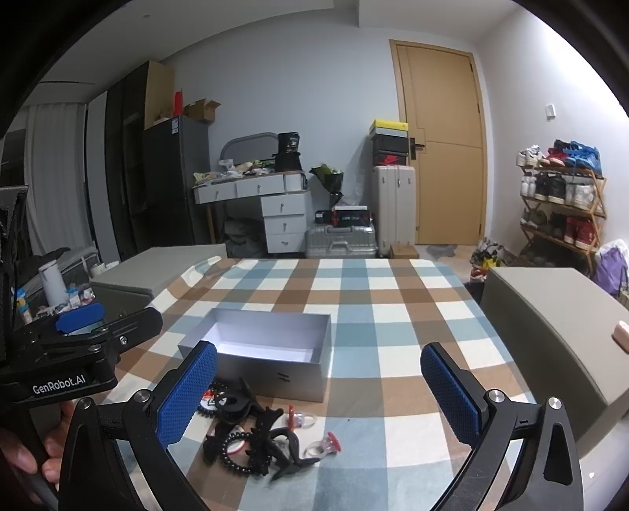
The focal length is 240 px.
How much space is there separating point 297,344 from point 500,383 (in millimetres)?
293

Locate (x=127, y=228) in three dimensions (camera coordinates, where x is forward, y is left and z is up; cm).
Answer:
(204.5, 216.2, 49.4)

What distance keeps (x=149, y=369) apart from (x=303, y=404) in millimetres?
252

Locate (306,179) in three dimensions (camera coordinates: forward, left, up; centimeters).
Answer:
(187.2, 11.3, 75.9)

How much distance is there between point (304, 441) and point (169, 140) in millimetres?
2307

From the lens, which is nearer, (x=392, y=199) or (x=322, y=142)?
(x=392, y=199)

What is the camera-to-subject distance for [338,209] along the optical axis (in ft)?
5.027

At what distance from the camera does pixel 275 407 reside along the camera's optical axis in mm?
247

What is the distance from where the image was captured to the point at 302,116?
1879 millimetres

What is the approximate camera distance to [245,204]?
2198 mm

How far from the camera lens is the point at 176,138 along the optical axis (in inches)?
61.56

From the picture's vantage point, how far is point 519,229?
5.011 feet

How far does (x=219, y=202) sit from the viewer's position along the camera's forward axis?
2052 millimetres

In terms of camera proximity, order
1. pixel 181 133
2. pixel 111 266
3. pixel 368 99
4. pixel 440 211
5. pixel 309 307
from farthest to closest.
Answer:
pixel 440 211, pixel 368 99, pixel 181 133, pixel 111 266, pixel 309 307

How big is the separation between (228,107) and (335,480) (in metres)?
2.680

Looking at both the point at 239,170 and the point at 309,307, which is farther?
the point at 239,170

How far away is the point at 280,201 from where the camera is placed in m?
1.765
